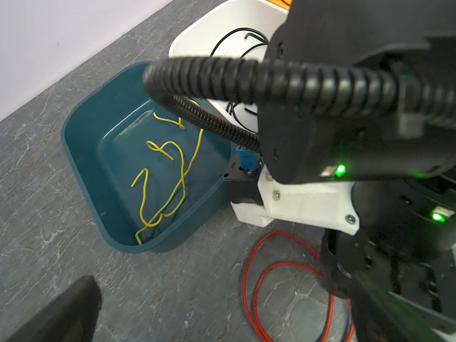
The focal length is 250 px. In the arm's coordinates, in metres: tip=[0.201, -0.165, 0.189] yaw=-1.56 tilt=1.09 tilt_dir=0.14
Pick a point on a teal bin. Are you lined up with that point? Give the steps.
Teal bin: at (108, 129)
Where the gripper would land if lowered vertically: (263, 317)
Gap right in the picture ≈ -0.216 m
Gap up in the picture ≈ 0.238 m
Picture right, in the arm's axes = (cos(yaw), sin(yaw)) = (cos(-1.56), sin(-1.56)) = (0.011, -1.000)
Picture up, in the arm's axes = (-sin(yaw), cos(yaw)) = (1.000, 0.011)
Move = gap right · picture right + gap up · picture up = -0.216 · (0.011, -1.000) + 0.238 · (1.000, 0.011) = (0.236, 0.219) m
Goal = tip + move = (0.201, -0.165) + (0.236, 0.219) = (0.437, 0.054) m
Length of the move = √(0.236² + 0.219²) = 0.322 m
Lined up (within 0.02 m)? 0.322 ≥ 0.02, so no
